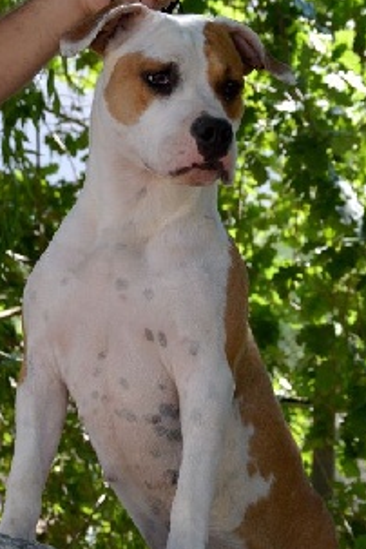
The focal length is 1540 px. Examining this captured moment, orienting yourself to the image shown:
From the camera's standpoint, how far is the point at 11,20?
297cm

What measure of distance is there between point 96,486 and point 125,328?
9.24 feet

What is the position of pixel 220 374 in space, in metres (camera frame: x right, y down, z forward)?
(0.06, 0.17, 2.66)

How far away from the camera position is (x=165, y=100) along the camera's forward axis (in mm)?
2666

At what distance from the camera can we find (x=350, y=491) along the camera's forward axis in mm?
5617

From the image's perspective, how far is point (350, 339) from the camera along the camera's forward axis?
17.0 ft

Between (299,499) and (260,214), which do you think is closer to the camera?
(299,499)

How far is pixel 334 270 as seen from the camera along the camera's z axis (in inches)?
195

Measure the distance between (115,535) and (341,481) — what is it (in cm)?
100

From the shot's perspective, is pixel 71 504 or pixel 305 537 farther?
pixel 71 504

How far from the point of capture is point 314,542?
2.98m

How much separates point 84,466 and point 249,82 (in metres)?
1.48

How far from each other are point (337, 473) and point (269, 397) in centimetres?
308

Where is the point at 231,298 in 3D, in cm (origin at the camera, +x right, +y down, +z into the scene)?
(9, 4, 276)

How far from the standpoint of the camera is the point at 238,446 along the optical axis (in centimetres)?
287

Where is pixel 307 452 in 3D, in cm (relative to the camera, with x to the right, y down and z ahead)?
(44, 64, 549)

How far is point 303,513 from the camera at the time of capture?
9.79 feet

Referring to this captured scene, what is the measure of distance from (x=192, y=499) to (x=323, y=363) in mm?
2563

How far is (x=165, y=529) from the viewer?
115 inches

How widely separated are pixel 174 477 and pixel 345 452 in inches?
107

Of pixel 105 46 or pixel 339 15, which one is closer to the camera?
pixel 105 46
